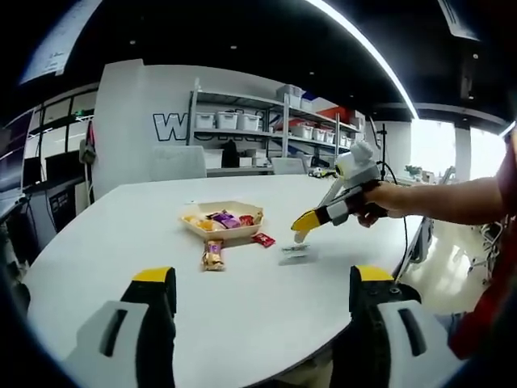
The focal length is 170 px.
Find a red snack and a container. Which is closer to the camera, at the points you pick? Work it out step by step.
Red snack: pixel (262, 238), depth ≈ 34.8 cm
Container: pixel (227, 119), depth ≈ 220.1 cm
Compare the depths: 34.8 < 220.1
Answer: red snack
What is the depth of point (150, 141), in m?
2.174
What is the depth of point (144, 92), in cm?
188.3
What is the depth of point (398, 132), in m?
3.808
